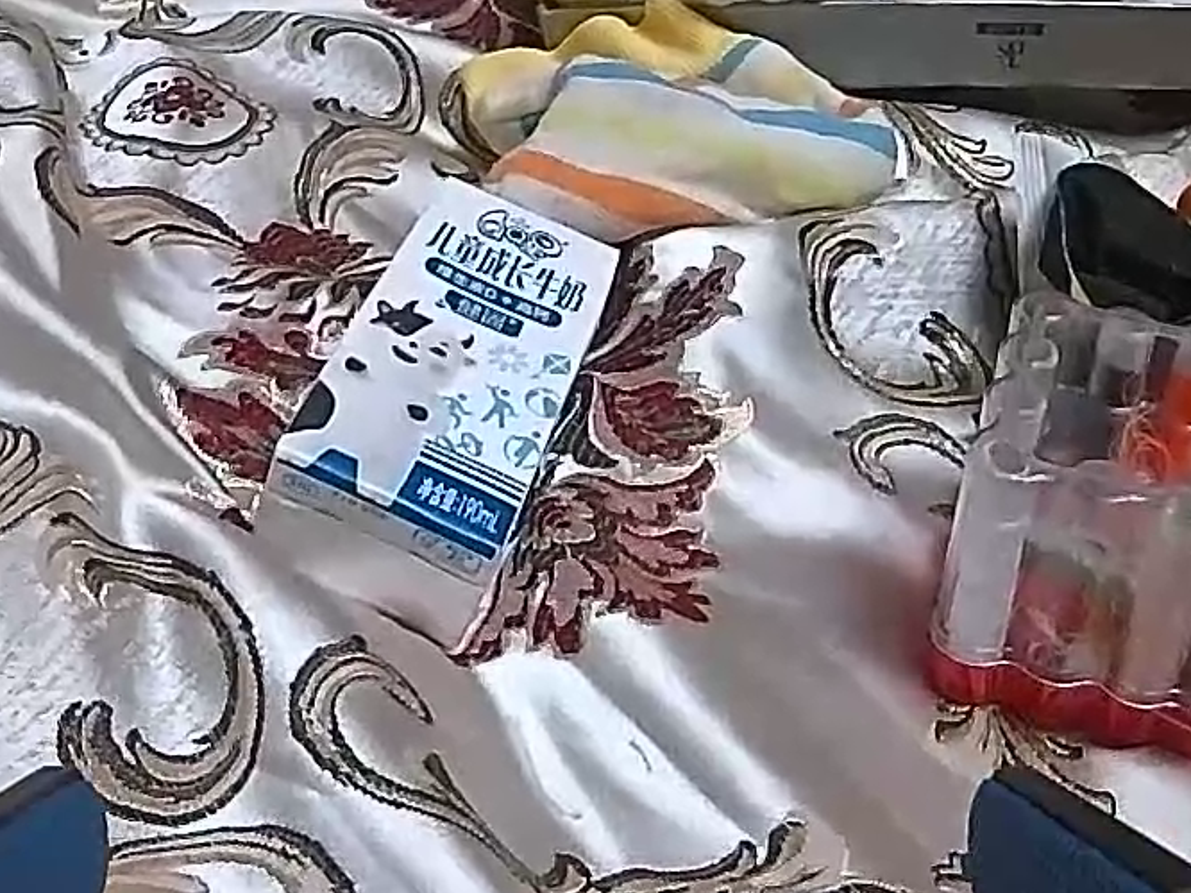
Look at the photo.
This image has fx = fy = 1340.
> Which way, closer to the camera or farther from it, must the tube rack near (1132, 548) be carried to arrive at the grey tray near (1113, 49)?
farther
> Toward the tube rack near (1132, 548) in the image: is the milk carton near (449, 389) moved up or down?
down
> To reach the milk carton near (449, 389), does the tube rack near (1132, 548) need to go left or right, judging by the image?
left
